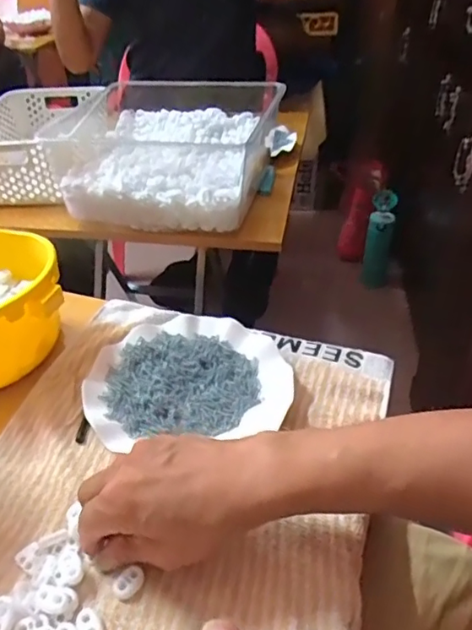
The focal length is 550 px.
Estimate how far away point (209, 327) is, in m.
0.505
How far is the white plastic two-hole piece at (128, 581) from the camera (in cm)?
36.4
